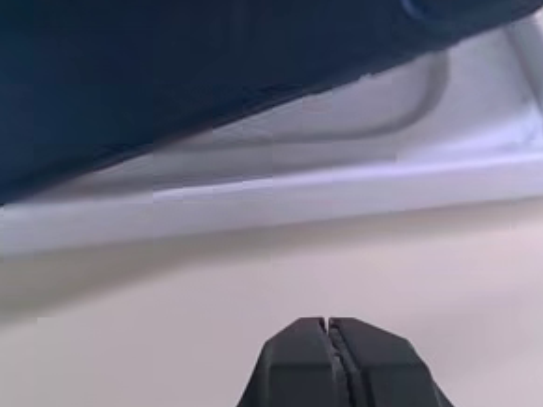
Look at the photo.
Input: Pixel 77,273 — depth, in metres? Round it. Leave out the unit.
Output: 0.18
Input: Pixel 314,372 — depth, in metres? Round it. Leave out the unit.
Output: 0.07
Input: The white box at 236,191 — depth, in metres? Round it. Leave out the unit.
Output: 0.18
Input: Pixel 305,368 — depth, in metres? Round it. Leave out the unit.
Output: 0.07
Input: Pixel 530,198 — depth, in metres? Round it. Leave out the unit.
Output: 0.22
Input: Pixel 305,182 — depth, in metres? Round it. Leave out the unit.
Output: 0.19
